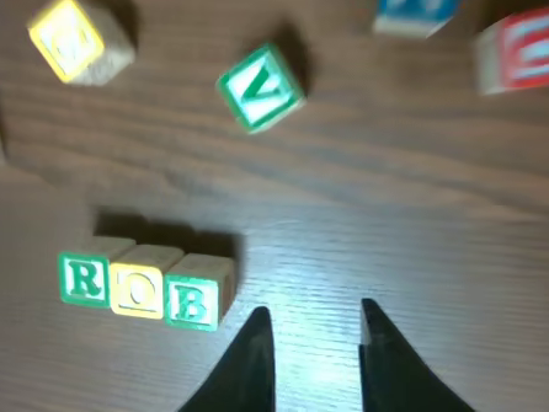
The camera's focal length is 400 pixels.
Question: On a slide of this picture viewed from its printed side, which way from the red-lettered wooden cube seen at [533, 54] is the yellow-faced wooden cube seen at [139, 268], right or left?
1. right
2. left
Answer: 2

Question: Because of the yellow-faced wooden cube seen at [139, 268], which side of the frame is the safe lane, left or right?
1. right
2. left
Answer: 1

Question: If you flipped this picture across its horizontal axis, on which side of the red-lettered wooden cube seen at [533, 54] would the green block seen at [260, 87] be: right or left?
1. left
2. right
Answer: 1

